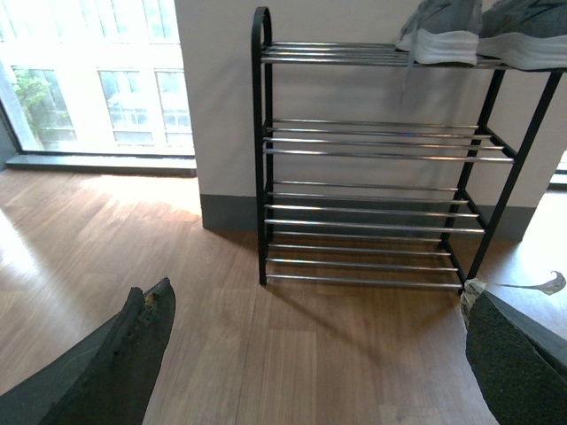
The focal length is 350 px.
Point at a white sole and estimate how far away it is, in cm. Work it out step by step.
Pixel: (520, 50)
Edge pixels: (522, 34), (522, 69)
Size in pixels = 69 - 34 = 35 px
Real size ≈ 4.4 cm
Distance from the camera = focal length * real size / size in pixels = 350 * 4.4 / 35 = 44.0 cm
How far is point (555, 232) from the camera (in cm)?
97.9
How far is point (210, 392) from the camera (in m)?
0.61
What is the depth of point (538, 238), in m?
0.95
